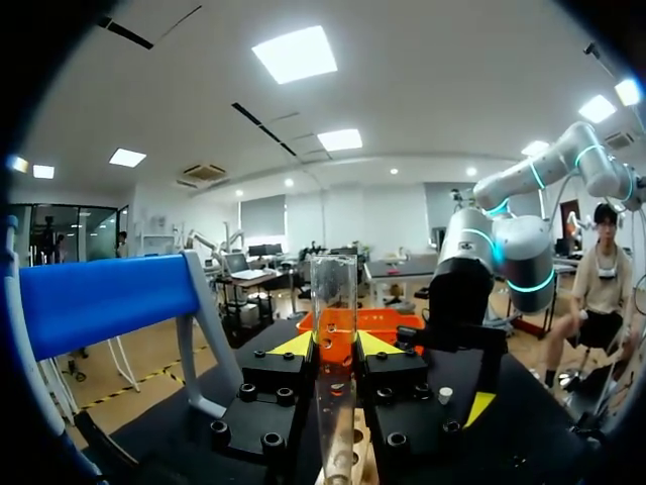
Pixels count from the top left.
(1) depth from camera for the spot at pixel (311, 118)
Use a full sentence.
Solution: The spot at pixel (311, 118) lies at roughly 2.31 meters from the camera.
(2) Say whether the spot at pixel (172, 341) is located less than 1 meter from the camera that shot this. Yes or no?
Solution: no
(3) What distance is the spot at pixel (297, 267) from the camera at? Use a full sentence.
Solution: The camera is separated from the spot at pixel (297, 267) by 2.58 meters.
